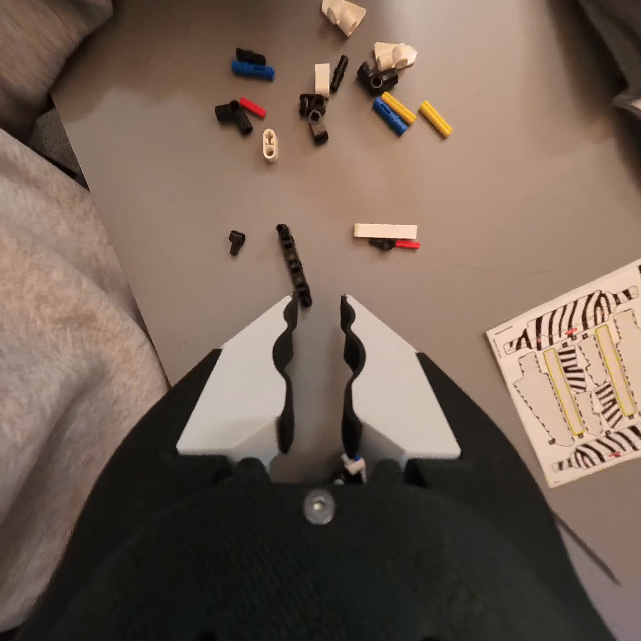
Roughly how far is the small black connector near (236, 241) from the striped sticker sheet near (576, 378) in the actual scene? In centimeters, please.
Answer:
About 25 cm, straight-line.
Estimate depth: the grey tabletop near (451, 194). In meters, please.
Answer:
It's about 0.17 m away.
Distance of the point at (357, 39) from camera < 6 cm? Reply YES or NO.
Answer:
NO
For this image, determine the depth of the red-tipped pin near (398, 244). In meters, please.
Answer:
It's 0.17 m away.
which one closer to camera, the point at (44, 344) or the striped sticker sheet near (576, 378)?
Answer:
Pretty sure it's the point at (44, 344).
